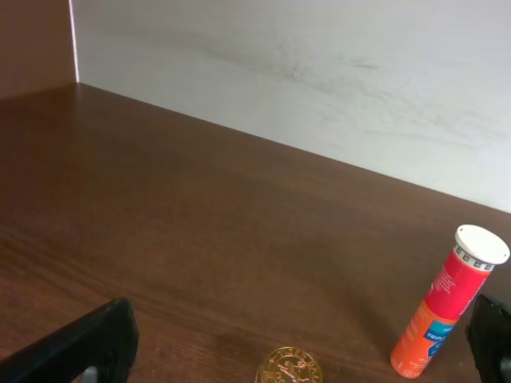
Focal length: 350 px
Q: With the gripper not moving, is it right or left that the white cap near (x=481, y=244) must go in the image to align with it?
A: Left
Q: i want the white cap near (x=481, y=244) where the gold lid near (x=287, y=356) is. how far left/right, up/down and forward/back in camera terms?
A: Left: 12.3 cm, then down: 9.4 cm, then forward: 5.0 cm
